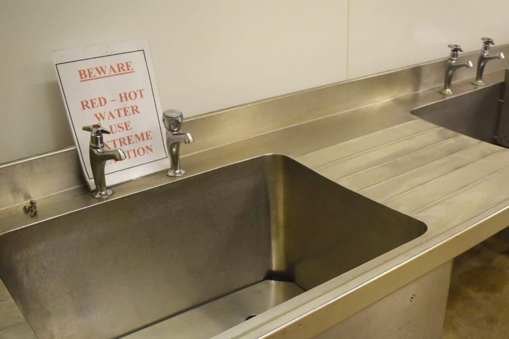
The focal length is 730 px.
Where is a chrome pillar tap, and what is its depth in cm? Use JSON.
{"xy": [101, 158], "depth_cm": 147.2}
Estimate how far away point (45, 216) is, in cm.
146.3
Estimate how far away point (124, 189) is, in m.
1.556
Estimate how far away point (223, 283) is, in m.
1.738
